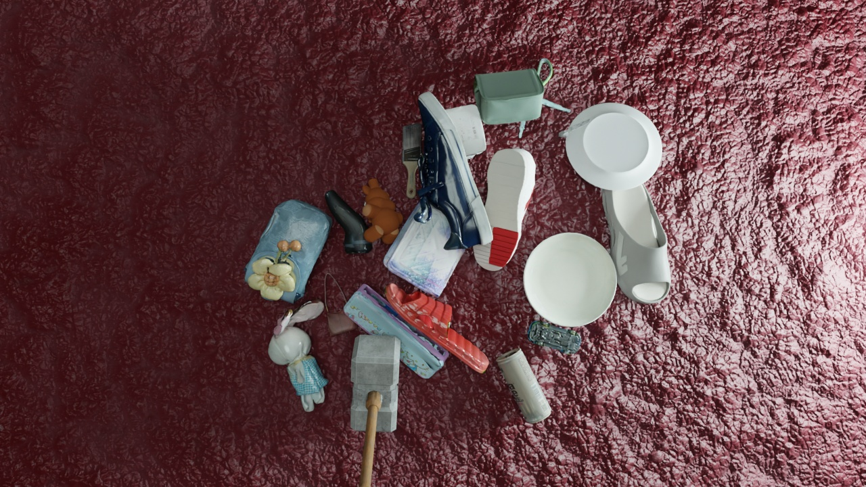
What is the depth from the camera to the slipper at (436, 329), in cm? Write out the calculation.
Opposite edges: (385, 288), (489, 363)
Actual size across the view ≈ 24.2 cm
Size in pixels = sqrt((489 - 385)^2 + (363 - 288)^2) = 128 px
Focal length ≈ 620 px
Distance from the camera = focal length * actual size / size in pixels = 620 * 24.2 / 128 = 117.2 cm
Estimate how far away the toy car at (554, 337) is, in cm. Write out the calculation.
Opposite edges: (528, 328), (580, 346)
Actual size across the view ≈ 10.7 cm
Size in pixels = sqrt((580 - 528)^2 + (346 - 328)^2) = 55 px
Distance from the camera = focal length * actual size / size in pixels = 620 * 10.7 / 55 = 120.6 cm
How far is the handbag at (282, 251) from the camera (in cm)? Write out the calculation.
Opposite edges: (307, 203), (267, 300)
Actual size across the view ≈ 19.5 cm
Size in pixels = sqrt((307 - 267)^2 + (300 - 203)^2) = 105 px
Distance from the camera = focal length * actual size / size in pixels = 620 * 19.5 / 105 = 115.1 cm
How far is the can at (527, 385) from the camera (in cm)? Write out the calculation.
Opposite edges: (507, 351), (542, 420)
Actual size across the view ≈ 14.8 cm
Size in pixels = sqrt((542 - 507)^2 + (420 - 351)^2) = 77 px
Distance from the camera = focal length * actual size / size in pixels = 620 * 14.8 / 77 = 119.2 cm
